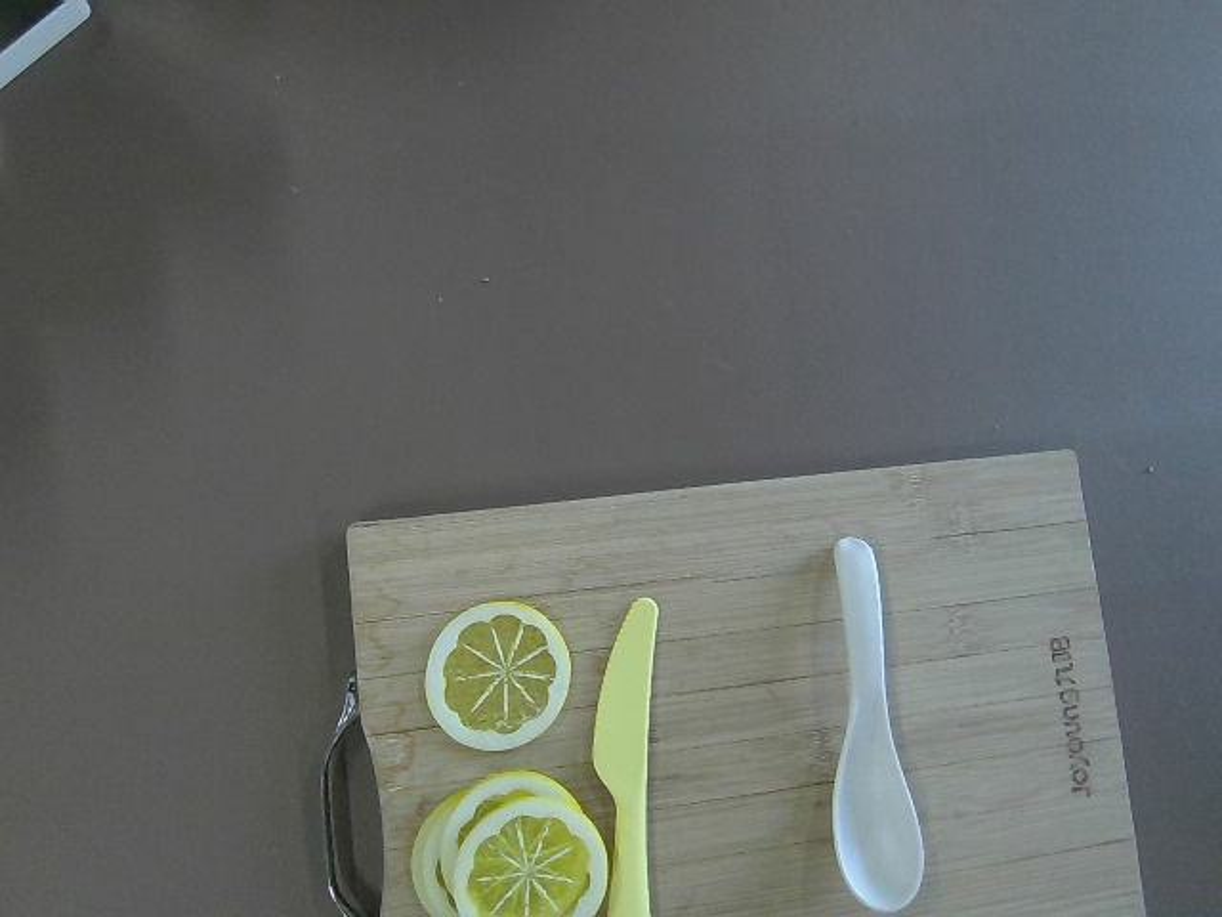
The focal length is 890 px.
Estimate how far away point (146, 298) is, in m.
0.372
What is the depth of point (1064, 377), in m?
0.432
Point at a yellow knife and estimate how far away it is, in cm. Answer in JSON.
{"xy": [621, 725], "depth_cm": 36.0}
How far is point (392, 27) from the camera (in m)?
0.401
